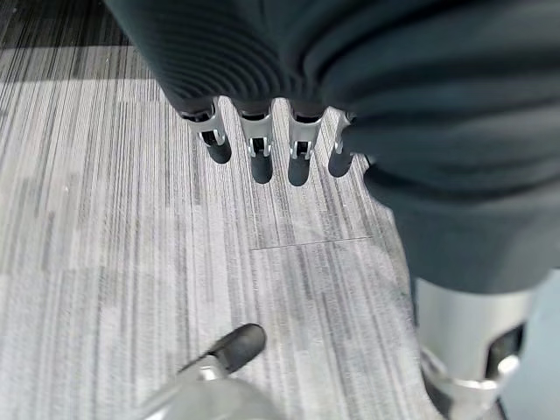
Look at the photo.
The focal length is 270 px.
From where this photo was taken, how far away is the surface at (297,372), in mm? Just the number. 529
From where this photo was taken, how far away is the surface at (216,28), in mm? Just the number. 57
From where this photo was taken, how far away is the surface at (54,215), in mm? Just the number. 581
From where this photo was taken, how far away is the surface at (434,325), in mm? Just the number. 69
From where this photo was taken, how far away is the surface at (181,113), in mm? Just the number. 106
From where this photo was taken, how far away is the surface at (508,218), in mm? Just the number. 51
